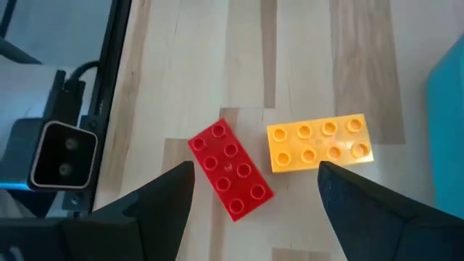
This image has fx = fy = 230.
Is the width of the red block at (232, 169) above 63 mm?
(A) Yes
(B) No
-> (B)
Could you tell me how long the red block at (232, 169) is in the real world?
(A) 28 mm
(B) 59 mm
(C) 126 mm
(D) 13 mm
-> (B)
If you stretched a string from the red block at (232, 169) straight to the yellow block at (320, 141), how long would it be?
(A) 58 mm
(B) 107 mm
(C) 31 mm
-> (A)
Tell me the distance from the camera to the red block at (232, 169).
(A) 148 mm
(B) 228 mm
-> (A)
